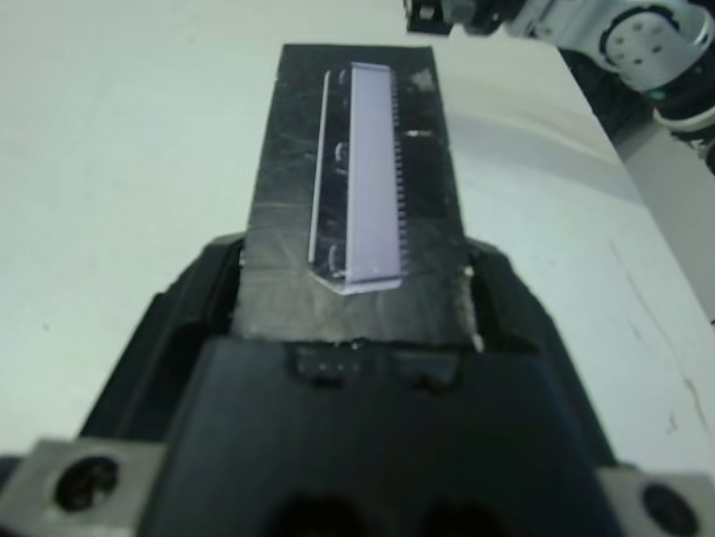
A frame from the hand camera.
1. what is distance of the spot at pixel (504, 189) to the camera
28.7 centimetres
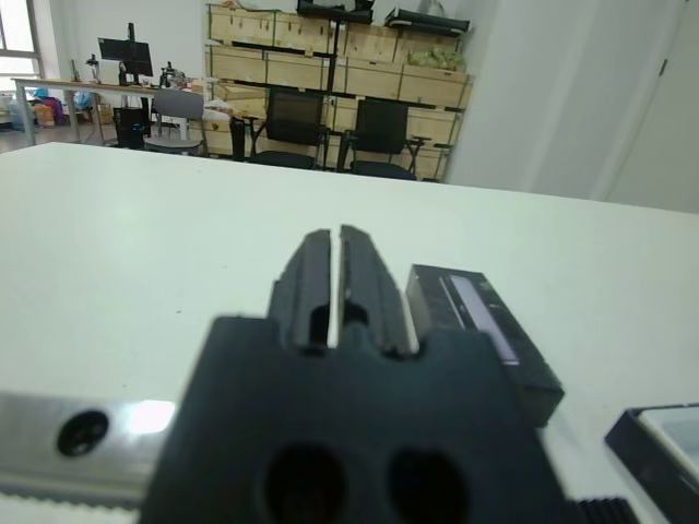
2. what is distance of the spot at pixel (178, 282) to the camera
23.2 centimetres
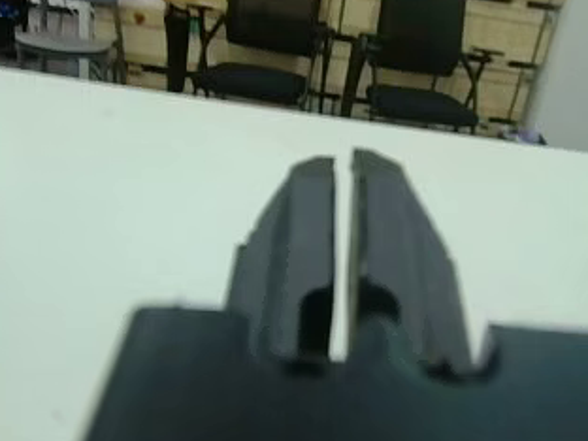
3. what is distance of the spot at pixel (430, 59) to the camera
256.6 centimetres
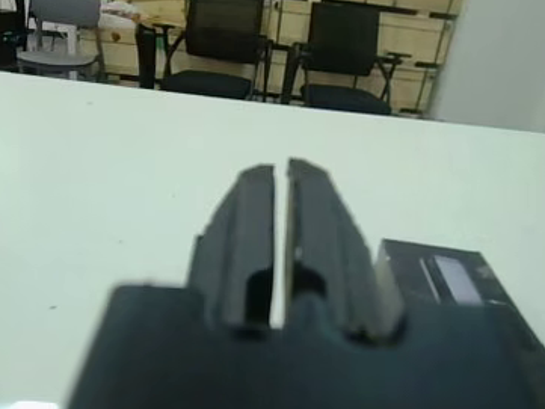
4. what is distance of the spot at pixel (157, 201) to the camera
31.0 centimetres
